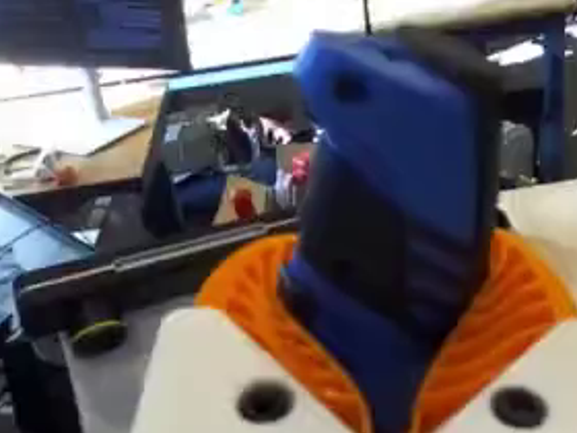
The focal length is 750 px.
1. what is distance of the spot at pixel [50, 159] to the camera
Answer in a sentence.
The distance from the camera to the spot at pixel [50, 159] is 4.7 feet.
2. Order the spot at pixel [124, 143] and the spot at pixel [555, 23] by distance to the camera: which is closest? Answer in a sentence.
Between the spot at pixel [124, 143] and the spot at pixel [555, 23], the lens is nearest to the spot at pixel [124, 143].
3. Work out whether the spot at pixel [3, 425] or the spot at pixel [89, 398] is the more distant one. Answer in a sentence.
Of the pair the spot at pixel [3, 425] and the spot at pixel [89, 398], the one farther out is the spot at pixel [3, 425].
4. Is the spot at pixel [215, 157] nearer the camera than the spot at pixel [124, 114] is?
no
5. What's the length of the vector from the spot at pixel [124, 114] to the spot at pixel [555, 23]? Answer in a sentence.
The distance of the spot at pixel [124, 114] from the spot at pixel [555, 23] is about 3.6 feet.
